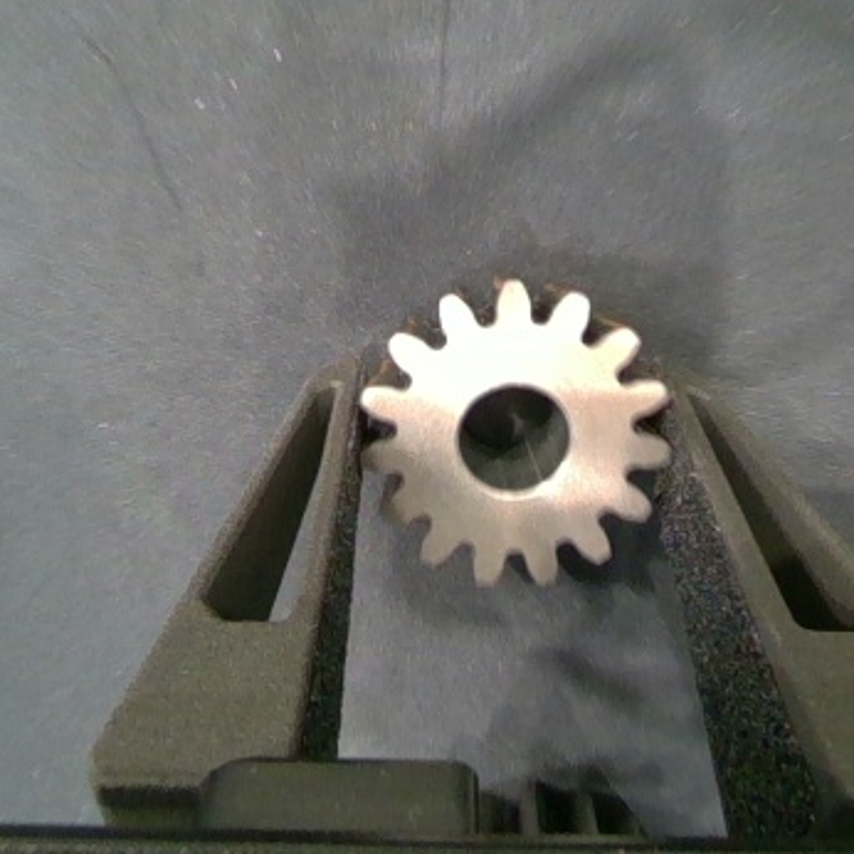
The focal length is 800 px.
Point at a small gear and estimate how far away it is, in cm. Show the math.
Location: (517, 447)
Endpoints: (442, 299), (594, 561)
Size in the image = √((594 - 442)² + (561 - 299)²) = 303 px
Physical size ≈ 4.4 cm
Distance = focal length × physical size / size in the image = 800 × 4.4 / 303 = 11.6 cm
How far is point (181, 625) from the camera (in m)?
0.075
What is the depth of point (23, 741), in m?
0.157
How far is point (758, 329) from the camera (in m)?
0.129
